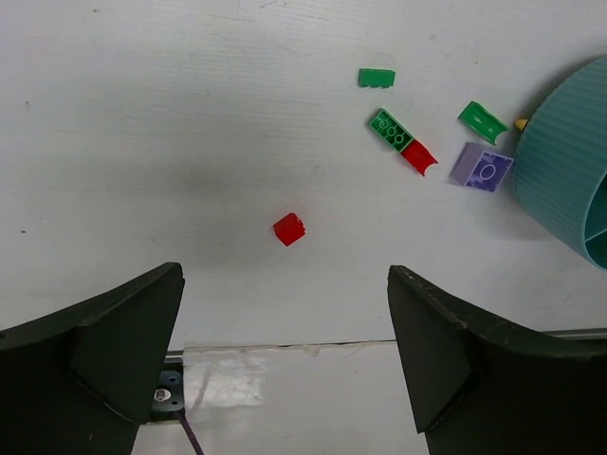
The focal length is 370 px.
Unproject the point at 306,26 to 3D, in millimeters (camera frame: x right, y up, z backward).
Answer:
(7, 132, -237)

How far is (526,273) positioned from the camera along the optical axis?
0.40m

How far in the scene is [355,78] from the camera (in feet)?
0.85

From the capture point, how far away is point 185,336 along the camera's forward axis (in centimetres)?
36.7

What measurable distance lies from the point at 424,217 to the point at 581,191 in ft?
0.40

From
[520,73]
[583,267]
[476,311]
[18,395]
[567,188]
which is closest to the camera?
[18,395]

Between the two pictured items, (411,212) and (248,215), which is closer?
(248,215)

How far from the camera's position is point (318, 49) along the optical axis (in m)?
0.25

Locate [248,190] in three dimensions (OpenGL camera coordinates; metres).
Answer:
(-0.038, 0.032, -0.293)

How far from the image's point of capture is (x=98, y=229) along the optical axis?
0.947 feet

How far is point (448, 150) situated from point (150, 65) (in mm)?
231

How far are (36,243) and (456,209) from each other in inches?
13.91

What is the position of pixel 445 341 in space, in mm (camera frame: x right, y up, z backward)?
(37, -27, -91)

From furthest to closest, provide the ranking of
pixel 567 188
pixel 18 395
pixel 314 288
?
pixel 314 288 > pixel 567 188 > pixel 18 395

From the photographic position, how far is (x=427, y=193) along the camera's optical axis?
32.3cm

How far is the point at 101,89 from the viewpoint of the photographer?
0.777ft

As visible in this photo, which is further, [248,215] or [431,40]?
[248,215]

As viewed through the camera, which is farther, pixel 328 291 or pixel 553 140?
pixel 328 291

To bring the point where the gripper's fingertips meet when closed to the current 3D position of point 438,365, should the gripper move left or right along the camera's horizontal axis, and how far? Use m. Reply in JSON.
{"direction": "right", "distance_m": 0.042}

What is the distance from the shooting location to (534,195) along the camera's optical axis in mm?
281

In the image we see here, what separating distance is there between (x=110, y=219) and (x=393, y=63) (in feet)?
0.78

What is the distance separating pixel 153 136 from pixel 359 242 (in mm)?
193

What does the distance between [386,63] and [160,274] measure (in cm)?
21.5

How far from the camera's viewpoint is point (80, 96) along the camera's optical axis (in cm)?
23.7

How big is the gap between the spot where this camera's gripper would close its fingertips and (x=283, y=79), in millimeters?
158

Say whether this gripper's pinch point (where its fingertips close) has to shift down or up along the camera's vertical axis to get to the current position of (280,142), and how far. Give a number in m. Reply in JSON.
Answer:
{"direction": "up", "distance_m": 0.082}

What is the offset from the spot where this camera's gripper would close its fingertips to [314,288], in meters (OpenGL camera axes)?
(0.023, -0.039, -0.212)
